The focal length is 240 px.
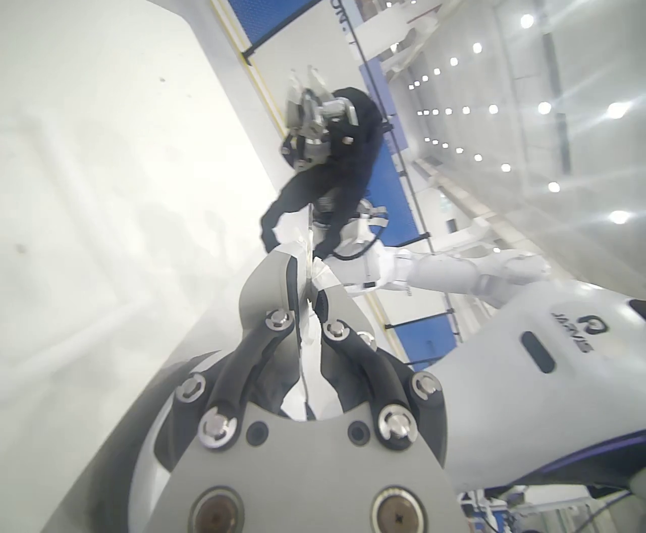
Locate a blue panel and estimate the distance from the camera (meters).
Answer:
(262,15), 2.235 meters

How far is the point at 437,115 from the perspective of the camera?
19.091ft

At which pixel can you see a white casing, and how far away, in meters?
(529, 364), 0.332 meters

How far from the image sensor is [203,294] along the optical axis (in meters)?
0.415

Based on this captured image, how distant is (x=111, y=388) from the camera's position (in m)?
0.252

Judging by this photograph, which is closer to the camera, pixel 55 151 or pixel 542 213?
pixel 55 151

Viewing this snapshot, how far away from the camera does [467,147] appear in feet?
18.494

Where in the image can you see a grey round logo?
(592, 326)

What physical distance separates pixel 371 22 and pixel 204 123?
208.05 inches

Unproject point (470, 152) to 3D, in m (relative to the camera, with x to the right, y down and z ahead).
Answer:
(3.768, -2.739, 5.623)

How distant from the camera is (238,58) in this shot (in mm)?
2456

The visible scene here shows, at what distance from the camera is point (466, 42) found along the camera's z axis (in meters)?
4.309

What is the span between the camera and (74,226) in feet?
0.852

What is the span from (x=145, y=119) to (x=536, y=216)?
6368 mm

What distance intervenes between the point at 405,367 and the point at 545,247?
6.498m

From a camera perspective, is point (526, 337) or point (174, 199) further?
point (174, 199)

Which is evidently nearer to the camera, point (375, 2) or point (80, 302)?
point (80, 302)

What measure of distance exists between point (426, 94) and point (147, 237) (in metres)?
7.373

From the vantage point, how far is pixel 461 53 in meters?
4.546

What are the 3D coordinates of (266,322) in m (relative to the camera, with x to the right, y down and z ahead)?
(-0.018, 0.021, 0.090)
